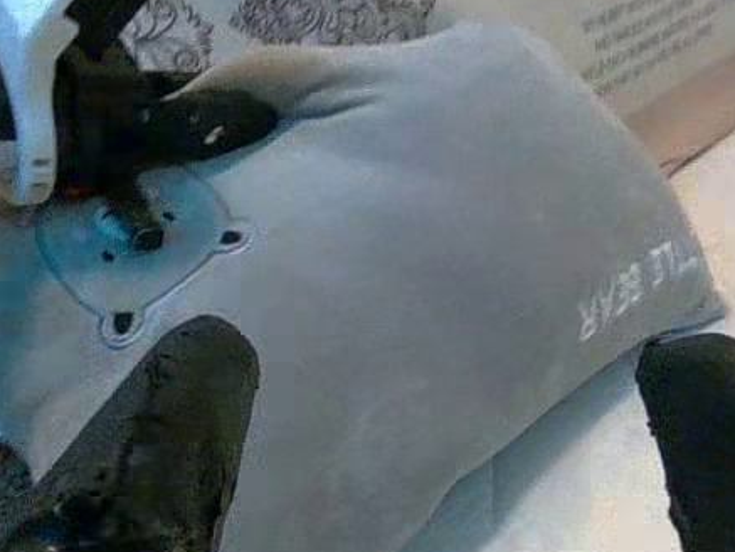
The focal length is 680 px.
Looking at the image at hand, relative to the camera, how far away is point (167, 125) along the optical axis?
291mm

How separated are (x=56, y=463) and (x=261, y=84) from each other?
0.275 metres

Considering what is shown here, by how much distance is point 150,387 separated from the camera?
0.078 meters

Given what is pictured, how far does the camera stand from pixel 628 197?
390mm

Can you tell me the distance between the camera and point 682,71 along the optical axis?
0.739 metres

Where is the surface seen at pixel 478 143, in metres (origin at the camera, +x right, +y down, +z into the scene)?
(0.056, -0.067, 0.347)

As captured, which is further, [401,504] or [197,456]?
[401,504]

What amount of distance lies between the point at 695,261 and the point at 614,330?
3.71 inches

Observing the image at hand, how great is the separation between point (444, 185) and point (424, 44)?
9.3 cm

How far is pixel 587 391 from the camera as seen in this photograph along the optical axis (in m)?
0.411

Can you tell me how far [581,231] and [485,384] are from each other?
0.105 metres

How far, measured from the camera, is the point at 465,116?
0.351 meters

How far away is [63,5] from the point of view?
0.737ft

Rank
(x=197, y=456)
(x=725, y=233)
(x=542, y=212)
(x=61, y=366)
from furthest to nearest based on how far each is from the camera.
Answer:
1. (x=725, y=233)
2. (x=542, y=212)
3. (x=61, y=366)
4. (x=197, y=456)

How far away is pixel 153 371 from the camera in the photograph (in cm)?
8.2

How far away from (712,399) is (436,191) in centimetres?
24.9

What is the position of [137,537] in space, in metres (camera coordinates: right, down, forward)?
(-0.020, 0.023, 0.060)

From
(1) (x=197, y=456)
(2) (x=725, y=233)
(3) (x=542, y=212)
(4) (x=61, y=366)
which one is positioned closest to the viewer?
(1) (x=197, y=456)

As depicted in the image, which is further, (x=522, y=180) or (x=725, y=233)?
(x=725, y=233)

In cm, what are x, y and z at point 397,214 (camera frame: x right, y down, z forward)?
(1.3, -2.8, 31.2)

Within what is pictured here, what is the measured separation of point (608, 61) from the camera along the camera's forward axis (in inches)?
25.69

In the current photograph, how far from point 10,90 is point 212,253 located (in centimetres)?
9.0
